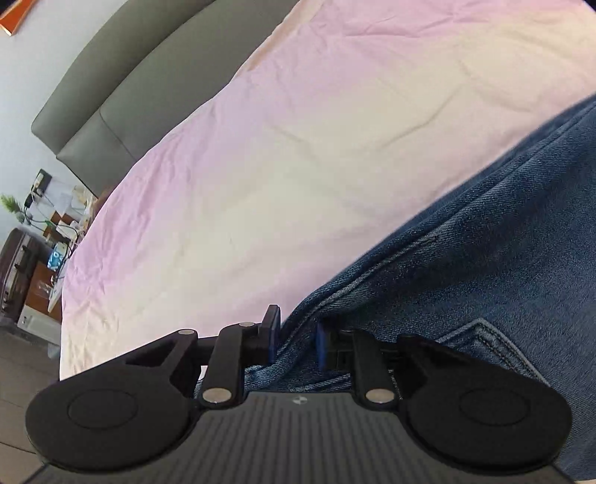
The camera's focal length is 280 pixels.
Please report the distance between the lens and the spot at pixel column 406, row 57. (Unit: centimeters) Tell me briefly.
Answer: Looking through the camera, the spot at pixel column 406, row 57 is about 30.7 cm away.
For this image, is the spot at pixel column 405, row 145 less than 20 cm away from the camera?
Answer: no
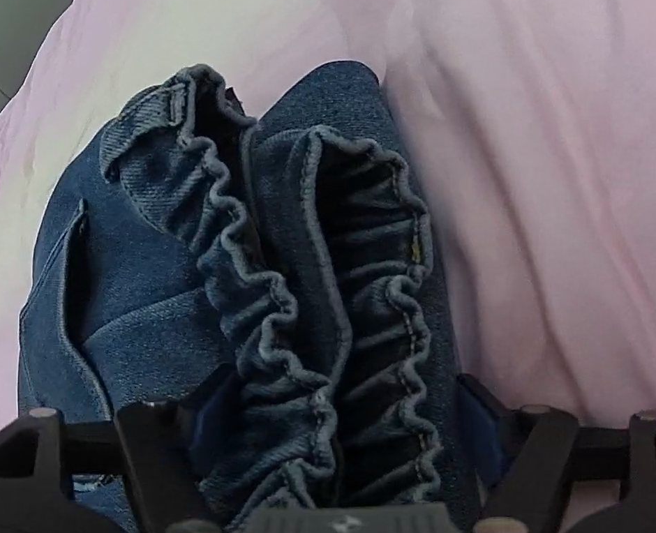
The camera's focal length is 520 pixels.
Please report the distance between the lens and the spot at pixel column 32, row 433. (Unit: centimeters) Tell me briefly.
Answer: Looking through the camera, the spot at pixel column 32, row 433 is about 7.7 cm away.
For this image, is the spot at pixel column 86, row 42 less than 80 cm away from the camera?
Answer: yes
